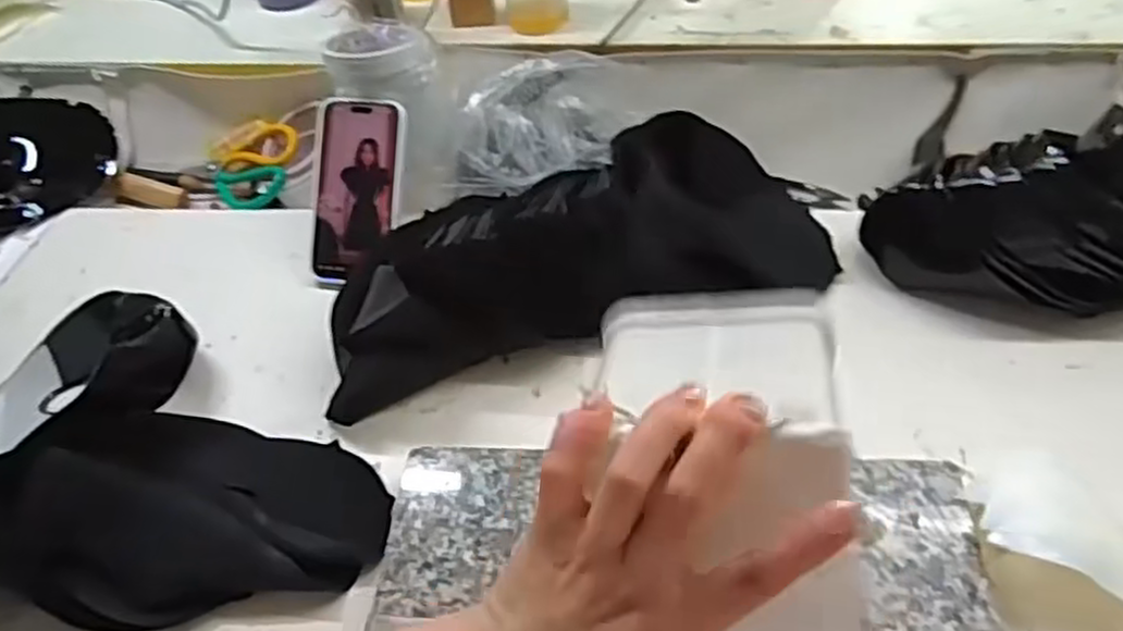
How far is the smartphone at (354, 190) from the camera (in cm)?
73.2
